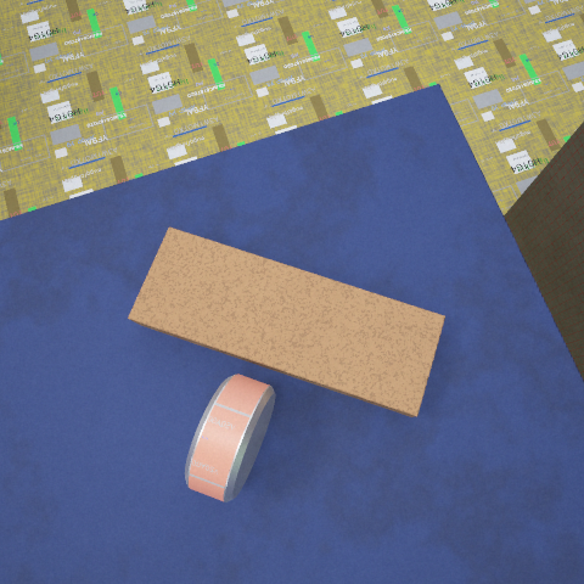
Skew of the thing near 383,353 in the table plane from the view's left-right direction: 20 deg
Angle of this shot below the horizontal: 75 deg
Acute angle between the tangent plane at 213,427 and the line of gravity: 84 deg
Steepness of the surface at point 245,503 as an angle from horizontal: 0 deg
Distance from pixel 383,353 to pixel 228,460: 0.14 metres
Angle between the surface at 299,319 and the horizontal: 0 deg
